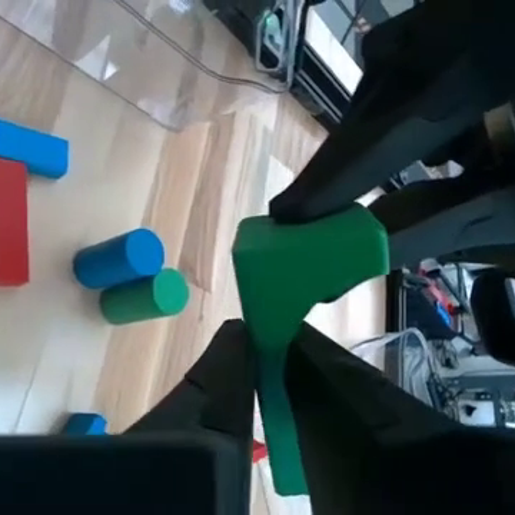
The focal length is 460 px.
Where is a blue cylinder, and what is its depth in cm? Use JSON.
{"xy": [125, 259], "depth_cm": 27.7}
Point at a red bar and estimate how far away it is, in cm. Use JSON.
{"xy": [0, 173], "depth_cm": 27.2}
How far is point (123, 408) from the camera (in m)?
0.318
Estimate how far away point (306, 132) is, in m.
0.576
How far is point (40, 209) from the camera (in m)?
0.302
